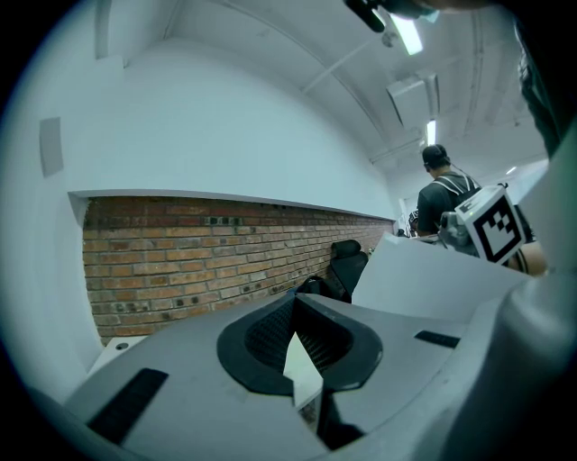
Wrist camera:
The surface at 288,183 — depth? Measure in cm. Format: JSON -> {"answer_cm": 91.6}
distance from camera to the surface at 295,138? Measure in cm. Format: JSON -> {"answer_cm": 106.0}
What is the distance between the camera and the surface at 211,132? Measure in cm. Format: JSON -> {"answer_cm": 60.1}
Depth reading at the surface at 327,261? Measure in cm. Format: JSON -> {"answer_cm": 127.7}
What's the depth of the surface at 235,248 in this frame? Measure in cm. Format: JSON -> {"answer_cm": 75.9}
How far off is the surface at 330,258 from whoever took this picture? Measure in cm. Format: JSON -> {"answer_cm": 130.7}
